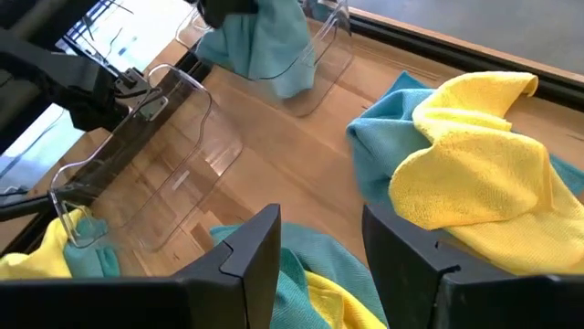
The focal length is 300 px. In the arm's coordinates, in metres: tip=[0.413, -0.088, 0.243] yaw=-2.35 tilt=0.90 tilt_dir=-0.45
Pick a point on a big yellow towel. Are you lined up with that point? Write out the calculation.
Big yellow towel: pixel (477, 185)
Spot straight below the gripper: (397, 281)
Offset right in the picture ≈ 0.088 m
Offset up in the picture ≈ 0.074 m
Picture right, in the arm's axes = (cos(yaw), sin(yaw)) = (cos(-2.35), sin(-2.35)) = (-0.703, -0.711)
Picture up, in the arm's axes = (-sin(yaw), cos(yaw)) = (0.711, -0.703)
Move = offset right · picture right + offset up · picture up = 0.088 · (-0.703, -0.711) + 0.074 · (0.711, -0.703) = (-0.009, -0.115) m
Goal = tip + move = (0.413, -0.088) + (-0.009, -0.115) = (0.404, -0.203) m
Length of the move = √((-0.009)² + (-0.115)²) = 0.115 m
Lined up (within 0.02 m)? 0.115 ≥ 0.02, so no
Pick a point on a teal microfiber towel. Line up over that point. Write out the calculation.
Teal microfiber towel: pixel (384, 136)
Spot straight below the gripper: (397, 281)
Offset right in the picture ≈ 0.013 m (measured parallel to the ground, though from here the point appears left of the landing spot)
Offset up in the picture ≈ 0.142 m
Picture right, in the arm's axes = (cos(yaw), sin(yaw)) = (cos(-2.35), sin(-2.35)) = (-0.703, -0.711)
Picture up, in the arm's axes = (-sin(yaw), cos(yaw)) = (0.711, -0.703)
Move = offset right · picture right + offset up · picture up = 0.013 · (-0.703, -0.711) + 0.142 · (0.711, -0.703) = (0.092, -0.109) m
Goal = tip + move = (0.413, -0.088) + (0.092, -0.109) = (0.505, -0.197) m
Length of the move = √(0.092² + (-0.109)²) = 0.143 m
Lined up already (within 0.02 m)? 0.143 ≥ 0.02, so no
